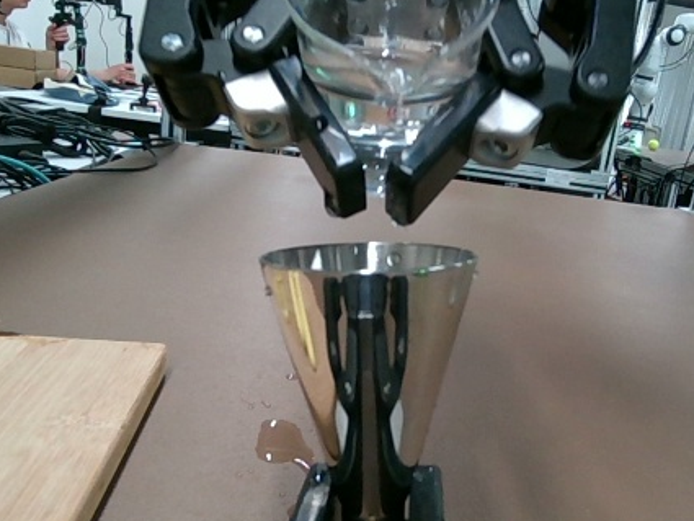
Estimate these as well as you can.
Q: Please report the distance between the lens and the metal jigger at <368, 338>. (Unit: m) Just the number.
A: 0.114
Q: Please report the distance between the lens and pixel <268, 26>. (Unit: m) Just the number.
A: 0.194
Q: Please report the distance between the lens and pixel <657, 250>. (Unit: m) Just the number.
A: 0.922
Q: Please report the distance between the lens and pixel <165, 378>. (Unit: m) Just the number.
A: 0.394
Q: Please report the distance between the lens and pixel <247, 458>. (Unit: m) Just the number.
A: 0.323
Q: Please report the distance between the lens and pixel <510, 360>. (Unit: m) Just the number.
A: 0.474
